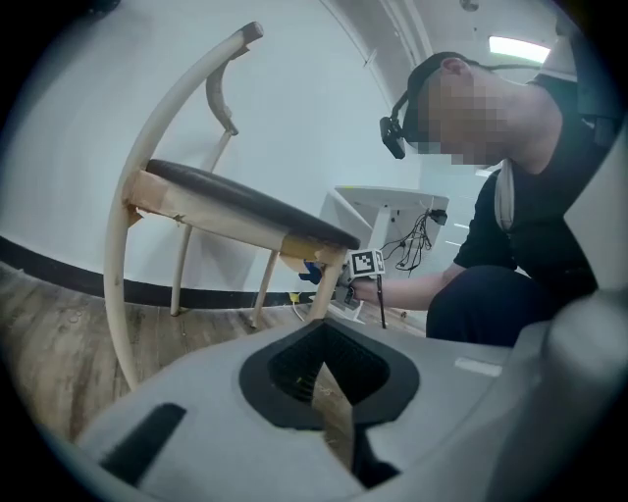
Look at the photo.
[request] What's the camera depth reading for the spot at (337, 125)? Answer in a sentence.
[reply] The estimated depth of the spot at (337, 125) from the camera is 75.2 cm.
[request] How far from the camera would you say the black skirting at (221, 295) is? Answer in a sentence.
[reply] The black skirting at (221, 295) lies at roughly 54.2 cm from the camera.
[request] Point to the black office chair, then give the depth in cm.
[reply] No black office chair in view, so I can't say.
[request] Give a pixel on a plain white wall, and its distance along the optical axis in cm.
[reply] (293, 118), 55.8 cm
